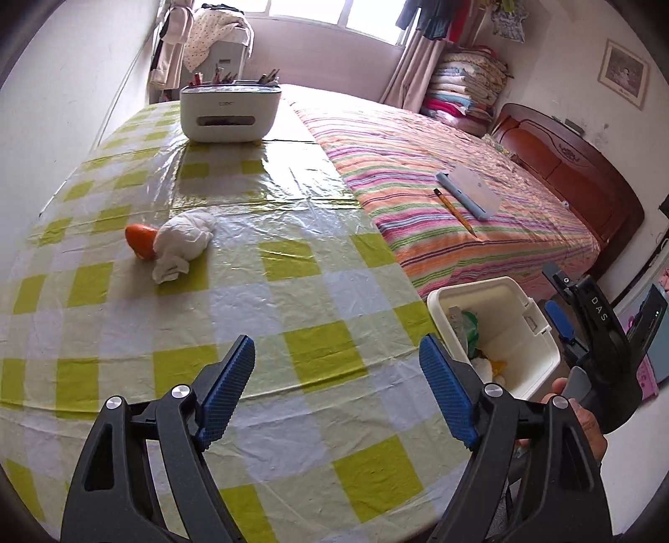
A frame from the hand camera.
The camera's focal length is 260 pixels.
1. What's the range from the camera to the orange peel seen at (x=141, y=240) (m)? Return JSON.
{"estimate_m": 0.197}
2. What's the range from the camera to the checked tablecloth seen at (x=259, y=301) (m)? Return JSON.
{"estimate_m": 0.225}
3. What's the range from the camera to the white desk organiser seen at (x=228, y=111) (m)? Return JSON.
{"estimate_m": 0.367}
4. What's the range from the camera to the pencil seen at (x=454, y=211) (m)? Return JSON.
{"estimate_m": 0.440}
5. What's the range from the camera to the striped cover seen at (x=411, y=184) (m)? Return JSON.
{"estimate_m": 0.480}
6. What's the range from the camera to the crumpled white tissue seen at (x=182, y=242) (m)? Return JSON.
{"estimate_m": 0.210}
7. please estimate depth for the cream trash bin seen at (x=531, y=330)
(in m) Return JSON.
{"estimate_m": 0.319}
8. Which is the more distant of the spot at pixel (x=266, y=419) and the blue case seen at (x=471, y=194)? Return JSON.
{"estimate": "blue case seen at (x=471, y=194)"}
